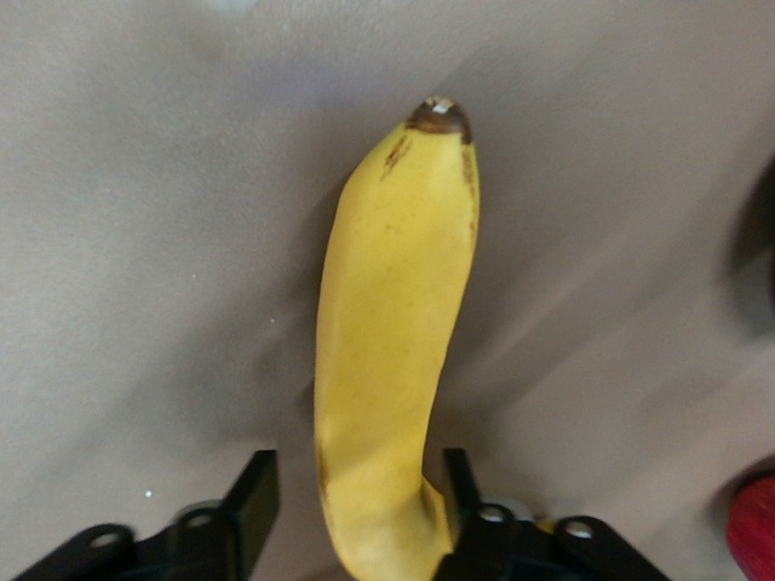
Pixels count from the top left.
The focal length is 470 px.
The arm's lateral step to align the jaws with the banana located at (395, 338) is 11 mm right.
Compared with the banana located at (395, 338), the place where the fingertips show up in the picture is lower.
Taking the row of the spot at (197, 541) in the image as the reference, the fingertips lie above it.
